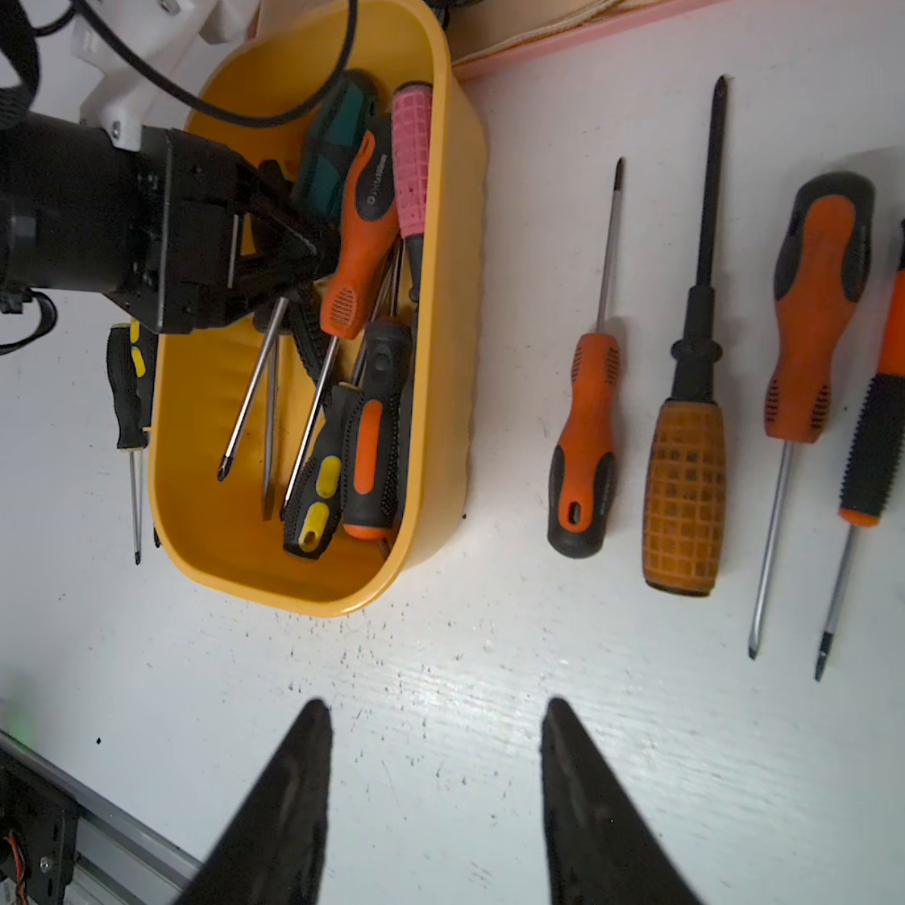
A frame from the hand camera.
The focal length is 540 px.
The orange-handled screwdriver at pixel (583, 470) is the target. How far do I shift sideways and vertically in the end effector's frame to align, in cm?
5.9 cm to the right / 2.2 cm down.

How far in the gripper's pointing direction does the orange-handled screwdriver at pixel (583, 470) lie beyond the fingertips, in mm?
About 115 mm.

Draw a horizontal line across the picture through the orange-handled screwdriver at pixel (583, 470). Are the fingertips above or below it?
Below.

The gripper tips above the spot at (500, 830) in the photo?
Yes.

